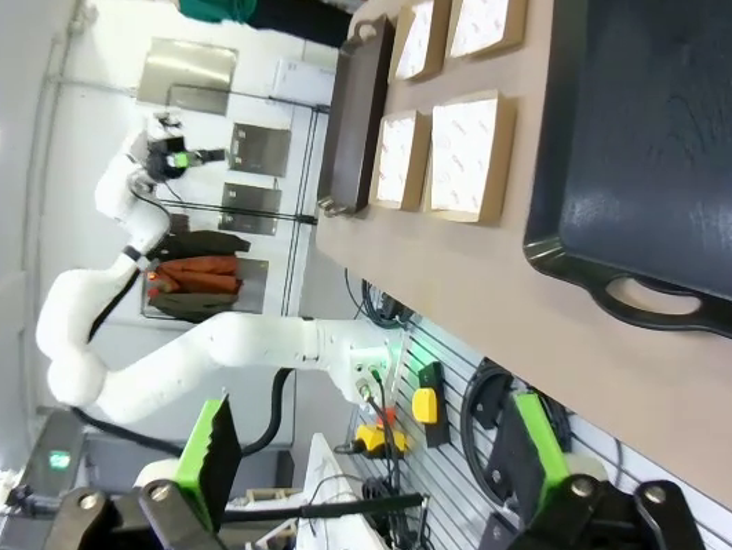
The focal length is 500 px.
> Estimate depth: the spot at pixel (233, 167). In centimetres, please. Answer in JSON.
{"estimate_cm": 408.5}
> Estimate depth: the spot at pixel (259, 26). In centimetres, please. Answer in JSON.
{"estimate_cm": 261.0}
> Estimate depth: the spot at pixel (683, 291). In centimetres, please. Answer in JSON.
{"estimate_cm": 30.2}
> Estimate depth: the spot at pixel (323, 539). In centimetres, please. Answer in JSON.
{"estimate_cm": 115.8}
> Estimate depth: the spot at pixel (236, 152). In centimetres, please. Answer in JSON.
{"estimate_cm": 407.1}
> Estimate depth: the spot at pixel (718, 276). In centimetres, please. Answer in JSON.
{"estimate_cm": 27.4}
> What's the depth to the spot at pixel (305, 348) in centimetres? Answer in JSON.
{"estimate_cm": 102.0}
